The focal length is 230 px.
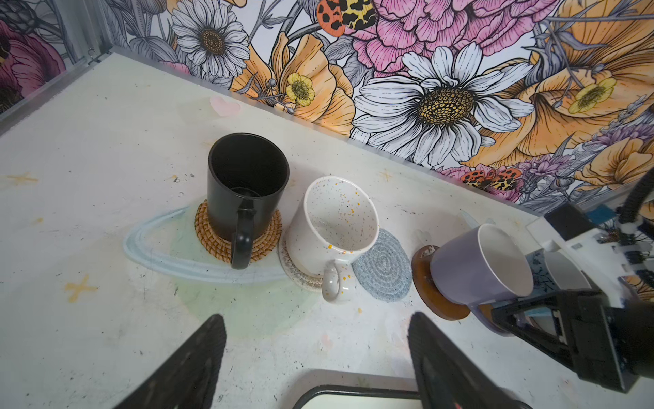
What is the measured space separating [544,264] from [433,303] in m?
0.152

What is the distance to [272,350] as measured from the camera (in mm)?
243

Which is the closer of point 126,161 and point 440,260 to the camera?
point 126,161

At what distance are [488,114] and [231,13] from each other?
511 millimetres

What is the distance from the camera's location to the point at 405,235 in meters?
0.407

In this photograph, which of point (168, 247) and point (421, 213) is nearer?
point (168, 247)

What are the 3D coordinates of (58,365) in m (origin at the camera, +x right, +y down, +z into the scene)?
(-0.210, 0.127, 0.185)

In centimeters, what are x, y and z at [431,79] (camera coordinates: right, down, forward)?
(20.9, -20.2, 42.4)

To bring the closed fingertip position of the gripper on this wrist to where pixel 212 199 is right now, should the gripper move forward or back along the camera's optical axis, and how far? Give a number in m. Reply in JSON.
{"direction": "forward", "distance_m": 0.141}

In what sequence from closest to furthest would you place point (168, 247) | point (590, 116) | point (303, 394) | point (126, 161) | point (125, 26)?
1. point (303, 394)
2. point (168, 247)
3. point (126, 161)
4. point (125, 26)
5. point (590, 116)

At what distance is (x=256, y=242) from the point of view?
0.963ft

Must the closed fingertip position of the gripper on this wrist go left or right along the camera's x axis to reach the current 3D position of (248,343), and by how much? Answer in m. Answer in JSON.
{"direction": "left", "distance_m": 0.072}

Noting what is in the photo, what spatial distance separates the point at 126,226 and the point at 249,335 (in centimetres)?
17.7

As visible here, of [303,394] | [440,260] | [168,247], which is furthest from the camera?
[440,260]

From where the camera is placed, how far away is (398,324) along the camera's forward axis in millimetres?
312

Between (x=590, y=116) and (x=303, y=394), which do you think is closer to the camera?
(x=303, y=394)

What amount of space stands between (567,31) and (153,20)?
0.668m

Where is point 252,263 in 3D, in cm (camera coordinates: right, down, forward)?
(-8.2, 7.7, 28.3)

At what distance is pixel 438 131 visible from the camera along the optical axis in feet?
1.650

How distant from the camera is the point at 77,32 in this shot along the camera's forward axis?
1.230ft

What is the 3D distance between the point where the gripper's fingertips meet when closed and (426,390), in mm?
44

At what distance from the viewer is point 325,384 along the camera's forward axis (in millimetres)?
230

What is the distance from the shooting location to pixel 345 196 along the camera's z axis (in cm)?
28.7

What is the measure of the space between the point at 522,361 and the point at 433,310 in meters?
0.164

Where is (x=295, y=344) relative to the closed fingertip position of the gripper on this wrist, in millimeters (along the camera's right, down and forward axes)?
(-25, 102, 160)

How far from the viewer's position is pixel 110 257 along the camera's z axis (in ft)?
0.772

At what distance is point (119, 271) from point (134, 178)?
11.0cm
